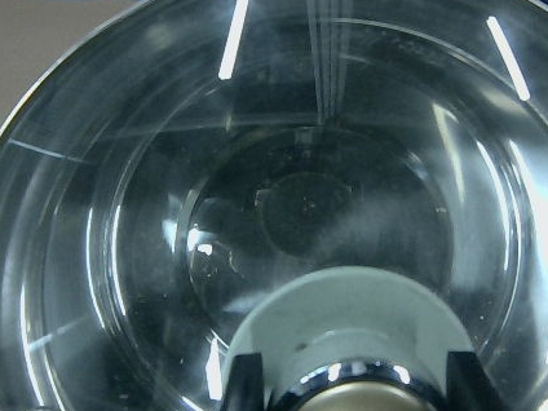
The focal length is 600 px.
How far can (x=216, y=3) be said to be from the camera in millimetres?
195

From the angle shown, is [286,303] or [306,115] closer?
[286,303]

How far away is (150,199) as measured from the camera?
0.896ft

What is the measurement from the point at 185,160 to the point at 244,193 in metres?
0.034

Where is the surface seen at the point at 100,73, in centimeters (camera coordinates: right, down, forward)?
(-5.7, -4.3, 19.6)

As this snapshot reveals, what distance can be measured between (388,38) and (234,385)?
0.456ft

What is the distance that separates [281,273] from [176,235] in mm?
54

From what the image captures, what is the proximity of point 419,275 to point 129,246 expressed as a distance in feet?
0.455

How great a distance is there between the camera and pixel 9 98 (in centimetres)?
31.9

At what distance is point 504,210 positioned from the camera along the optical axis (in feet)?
0.872

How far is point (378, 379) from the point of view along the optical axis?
14.3cm

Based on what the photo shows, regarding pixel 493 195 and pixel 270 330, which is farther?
pixel 493 195

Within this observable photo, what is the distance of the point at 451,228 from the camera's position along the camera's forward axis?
0.935 ft

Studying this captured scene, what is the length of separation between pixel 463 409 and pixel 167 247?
0.177 m

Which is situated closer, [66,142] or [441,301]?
[441,301]

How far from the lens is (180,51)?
0.683 feet

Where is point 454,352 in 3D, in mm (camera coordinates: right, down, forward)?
(46, 37, 152)

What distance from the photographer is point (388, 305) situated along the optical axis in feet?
0.588

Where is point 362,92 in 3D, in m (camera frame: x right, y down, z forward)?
(0.039, -0.050, 0.258)

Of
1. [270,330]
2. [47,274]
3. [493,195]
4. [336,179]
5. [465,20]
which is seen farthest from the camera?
[336,179]

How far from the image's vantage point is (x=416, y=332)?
170mm

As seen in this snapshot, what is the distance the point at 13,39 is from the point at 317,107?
166 millimetres

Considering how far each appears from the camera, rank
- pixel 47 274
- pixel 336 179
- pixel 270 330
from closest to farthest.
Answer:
pixel 270 330 < pixel 47 274 < pixel 336 179
